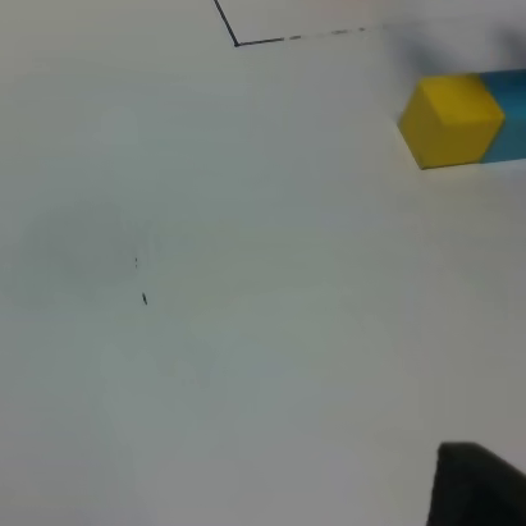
[INFO] the yellow block near (452, 120) sideways distance from gripper: 16 cm to the right.
[INFO] finger-to-cyan-blue block near (525, 99) gap: 41 cm.
[INFO] the yellow block near (452, 120) approach-axis distance ahead of gripper: 34 cm.
